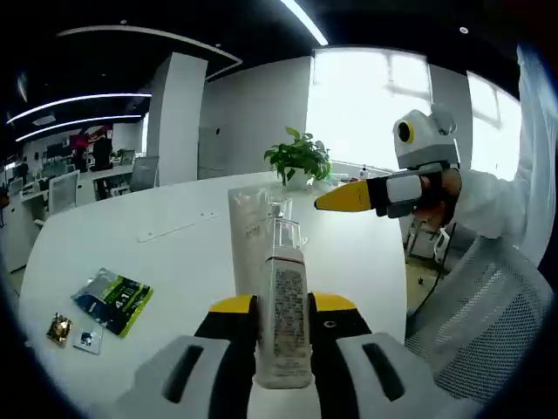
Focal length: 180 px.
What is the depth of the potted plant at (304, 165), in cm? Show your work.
True span ≈ 30.5 cm
Edge pixels: (282, 143), (318, 179)
Span in the image = √((318 − 282)² + (179 − 143)²) = 51 px
Distance from the camera = focal length × true span ÷ span in the image = 180 × 30.5 ÷ 51 = 107.6 cm
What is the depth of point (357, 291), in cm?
29.3
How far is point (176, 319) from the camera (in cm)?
19.5
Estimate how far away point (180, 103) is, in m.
2.157
